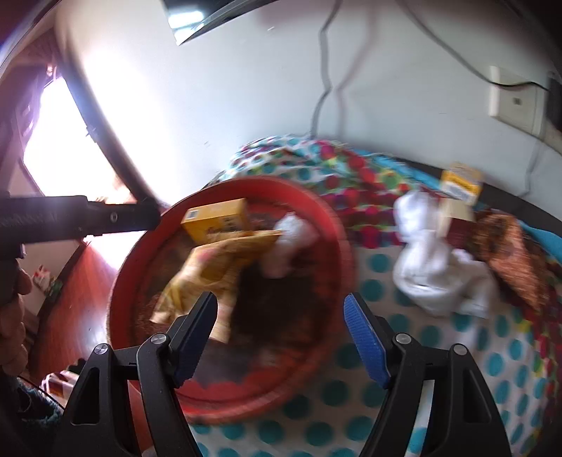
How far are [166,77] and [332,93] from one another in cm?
54.8

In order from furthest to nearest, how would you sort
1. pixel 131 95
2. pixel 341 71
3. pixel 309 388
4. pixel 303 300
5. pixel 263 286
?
1. pixel 131 95
2. pixel 341 71
3. pixel 263 286
4. pixel 303 300
5. pixel 309 388

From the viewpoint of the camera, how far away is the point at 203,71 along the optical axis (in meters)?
0.403

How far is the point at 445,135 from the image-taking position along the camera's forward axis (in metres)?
0.240

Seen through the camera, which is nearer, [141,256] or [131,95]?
[141,256]

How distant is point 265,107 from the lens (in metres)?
0.412

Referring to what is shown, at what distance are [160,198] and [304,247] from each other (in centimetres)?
166.4

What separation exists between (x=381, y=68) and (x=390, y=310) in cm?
33.4

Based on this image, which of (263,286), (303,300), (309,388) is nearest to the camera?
(309,388)

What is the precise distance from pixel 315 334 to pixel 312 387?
51mm

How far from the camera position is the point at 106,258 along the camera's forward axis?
168.3cm

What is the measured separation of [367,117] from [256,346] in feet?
1.241

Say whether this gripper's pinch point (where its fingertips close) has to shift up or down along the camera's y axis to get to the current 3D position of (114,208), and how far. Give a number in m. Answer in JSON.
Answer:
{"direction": "up", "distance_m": 0.053}

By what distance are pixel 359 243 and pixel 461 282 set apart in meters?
0.128

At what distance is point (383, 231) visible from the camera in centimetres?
23.6

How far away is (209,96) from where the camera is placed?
465mm

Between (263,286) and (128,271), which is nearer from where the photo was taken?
(263,286)

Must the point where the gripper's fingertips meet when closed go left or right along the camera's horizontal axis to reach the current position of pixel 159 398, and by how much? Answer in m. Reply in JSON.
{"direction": "left", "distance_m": 0.035}

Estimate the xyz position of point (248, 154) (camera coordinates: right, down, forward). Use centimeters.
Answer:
(-6.3, -16.6, 40.1)

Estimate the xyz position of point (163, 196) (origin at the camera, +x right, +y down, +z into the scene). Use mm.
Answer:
(-885, -320, 1451)

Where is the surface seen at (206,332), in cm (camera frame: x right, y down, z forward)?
(-3.2, 4.1, 8.5)

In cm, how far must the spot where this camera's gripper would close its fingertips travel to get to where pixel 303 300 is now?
8.8

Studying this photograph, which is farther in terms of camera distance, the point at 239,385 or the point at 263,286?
the point at 263,286

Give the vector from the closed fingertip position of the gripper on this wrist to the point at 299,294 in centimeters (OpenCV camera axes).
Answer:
(1.8, 2.0, 8.7)

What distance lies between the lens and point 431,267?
123 millimetres

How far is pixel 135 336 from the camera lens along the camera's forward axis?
0.727ft

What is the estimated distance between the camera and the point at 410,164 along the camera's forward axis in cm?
30.8
